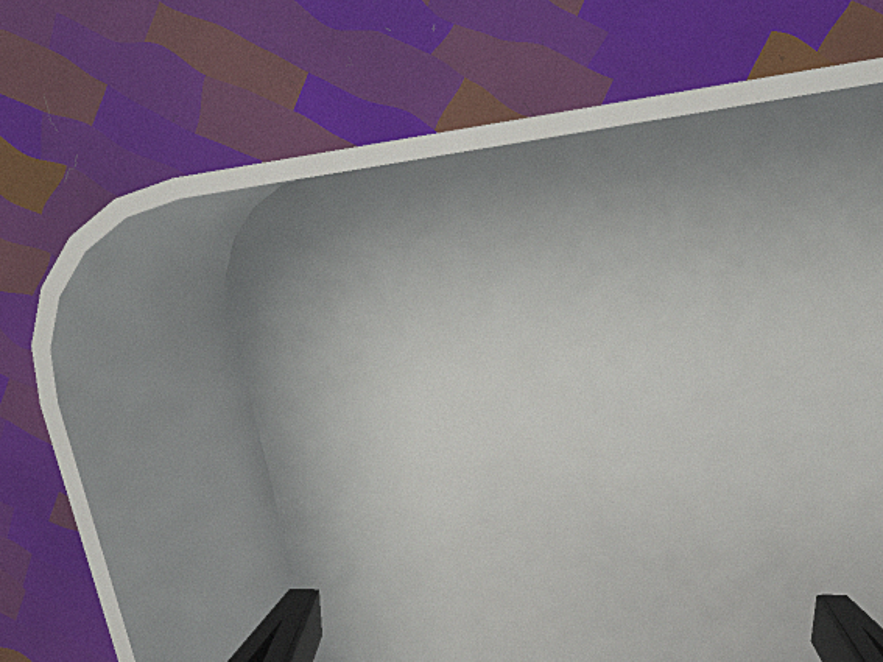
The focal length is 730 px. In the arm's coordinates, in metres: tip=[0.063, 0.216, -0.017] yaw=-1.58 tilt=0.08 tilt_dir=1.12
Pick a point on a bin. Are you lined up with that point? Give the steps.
Bin: pixel (553, 380)
Spot straight below the gripper: (566, 441)
Offset right in the image ~ -0.004 m
Offset up in the image ~ 0.017 m
Image right, in the arm's axes = (cos(yaw), sin(yaw)) = (cos(-1.58), sin(-1.58)) = (-0.009, -1.000)
Image up, in the arm's axes = (-sin(yaw), cos(yaw)) = (1.000, -0.009)
Move = offset right * image right + offset up * image up = -0.004 * (-0.009, -1.000) + 0.017 * (1.000, -0.009) = (0.017, 0.004) m
New position = tip + move = (0.063, 0.216) + (0.017, 0.004) = (0.080, 0.220) m
Length of the move = sqrt(0.017**2 + 0.004**2) = 0.017 m
Lined up (within 0.02 m)? 0.017 < 0.02, so yes
